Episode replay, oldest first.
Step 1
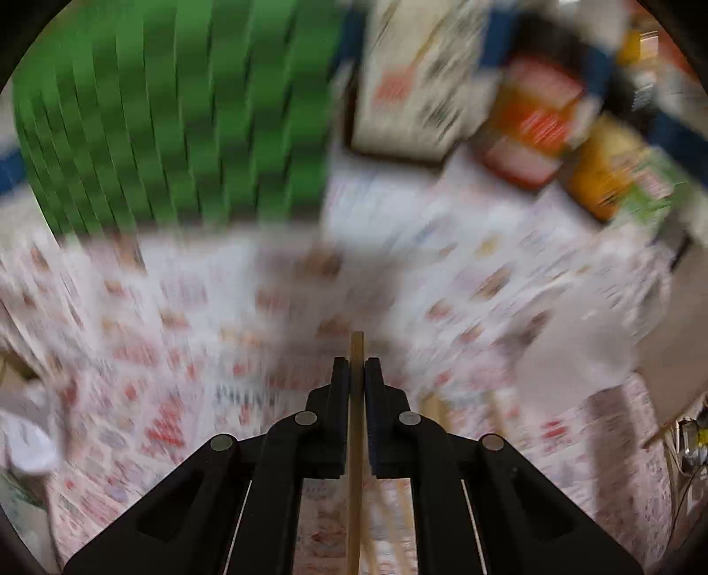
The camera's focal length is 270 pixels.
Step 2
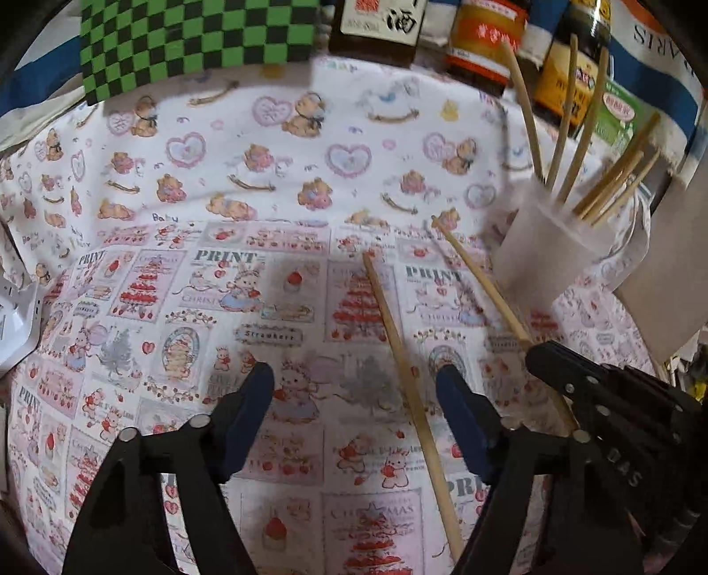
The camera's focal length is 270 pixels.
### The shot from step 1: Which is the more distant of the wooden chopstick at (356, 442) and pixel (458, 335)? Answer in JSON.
{"answer": "pixel (458, 335)"}

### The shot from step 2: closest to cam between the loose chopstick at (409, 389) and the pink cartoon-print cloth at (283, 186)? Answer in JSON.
{"answer": "loose chopstick"}

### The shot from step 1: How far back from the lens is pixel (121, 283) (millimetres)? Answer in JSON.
{"answer_mm": 165}

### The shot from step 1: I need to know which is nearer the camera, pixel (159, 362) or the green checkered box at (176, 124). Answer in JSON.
{"answer": "green checkered box at (176, 124)"}

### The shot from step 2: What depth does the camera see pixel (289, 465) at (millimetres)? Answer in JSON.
{"answer_mm": 120}

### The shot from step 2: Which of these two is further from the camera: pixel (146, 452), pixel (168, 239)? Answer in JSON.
{"answer": "pixel (168, 239)"}

